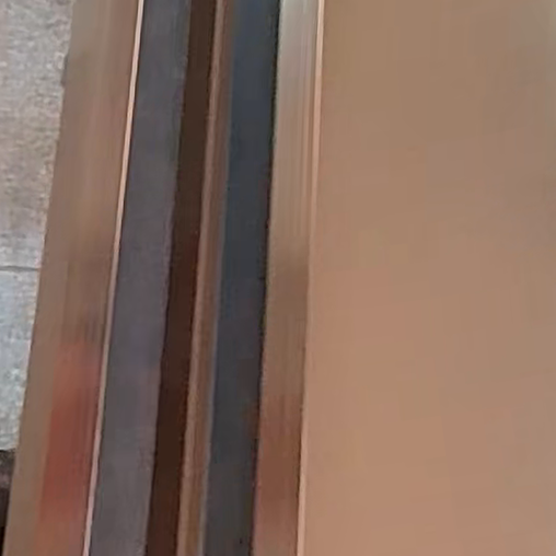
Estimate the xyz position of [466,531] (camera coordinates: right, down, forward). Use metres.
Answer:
(0.122, 0.163, 0.485)

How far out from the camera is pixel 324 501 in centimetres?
50.4

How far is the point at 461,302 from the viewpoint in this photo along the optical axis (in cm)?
52.3

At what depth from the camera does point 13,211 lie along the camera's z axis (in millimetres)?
1392

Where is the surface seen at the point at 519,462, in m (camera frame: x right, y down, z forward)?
(0.161, 0.122, 0.494)

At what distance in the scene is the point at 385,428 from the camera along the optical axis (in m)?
0.512

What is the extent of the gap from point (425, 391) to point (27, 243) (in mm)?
1036

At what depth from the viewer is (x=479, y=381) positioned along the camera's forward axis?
51.3cm

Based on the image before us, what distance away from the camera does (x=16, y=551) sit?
1.534ft

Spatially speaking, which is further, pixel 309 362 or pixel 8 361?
pixel 8 361

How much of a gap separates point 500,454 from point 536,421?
1.29 inches

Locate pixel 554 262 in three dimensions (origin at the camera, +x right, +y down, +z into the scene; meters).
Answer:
(0.193, -0.011, 0.511)

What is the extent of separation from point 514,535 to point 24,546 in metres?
0.303

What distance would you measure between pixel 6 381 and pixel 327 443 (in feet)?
3.251

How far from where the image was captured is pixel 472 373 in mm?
515

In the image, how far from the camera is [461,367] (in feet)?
1.696

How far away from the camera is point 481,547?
479mm

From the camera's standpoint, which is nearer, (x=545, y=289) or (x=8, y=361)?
(x=545, y=289)

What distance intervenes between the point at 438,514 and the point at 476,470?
1.53 inches

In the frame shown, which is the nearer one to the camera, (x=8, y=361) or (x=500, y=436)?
(x=500, y=436)

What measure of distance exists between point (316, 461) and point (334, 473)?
0.014m
